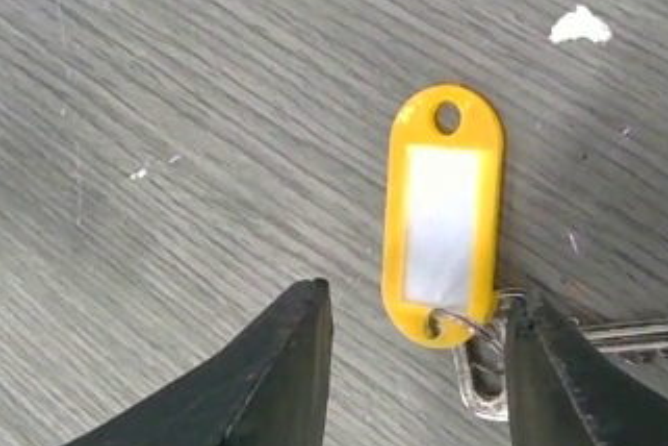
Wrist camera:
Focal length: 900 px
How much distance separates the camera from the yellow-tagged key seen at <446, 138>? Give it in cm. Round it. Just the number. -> 16
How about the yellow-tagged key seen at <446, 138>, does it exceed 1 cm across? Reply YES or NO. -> YES
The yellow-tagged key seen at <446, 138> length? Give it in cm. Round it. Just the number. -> 5
